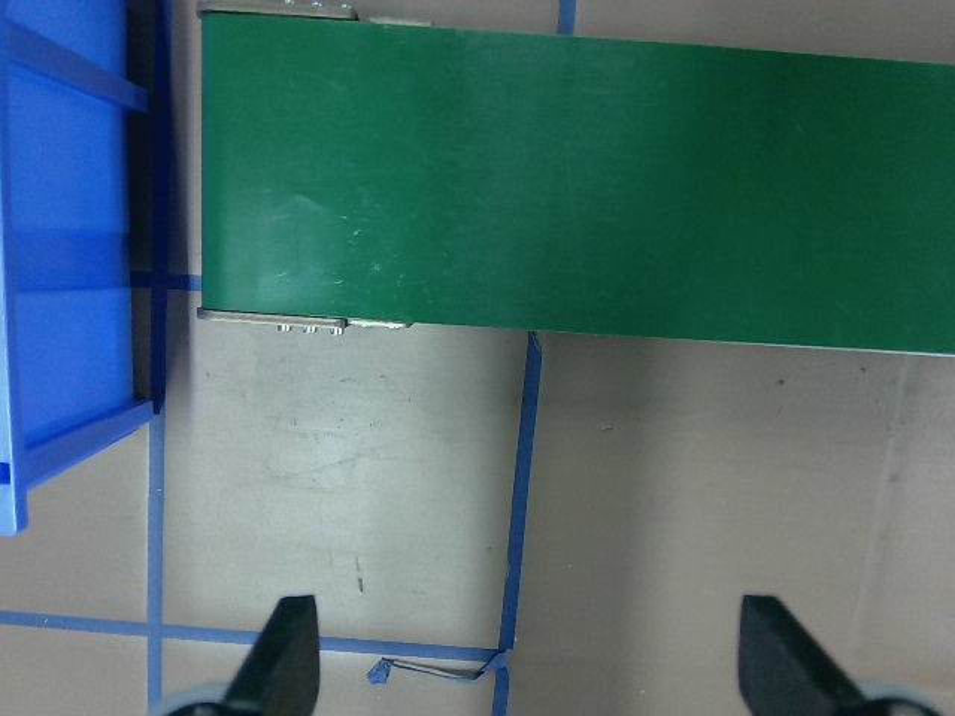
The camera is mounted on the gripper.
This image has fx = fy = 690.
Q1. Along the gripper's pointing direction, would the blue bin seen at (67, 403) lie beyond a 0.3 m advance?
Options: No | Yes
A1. No

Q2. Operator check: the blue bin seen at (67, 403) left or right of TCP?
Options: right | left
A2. left

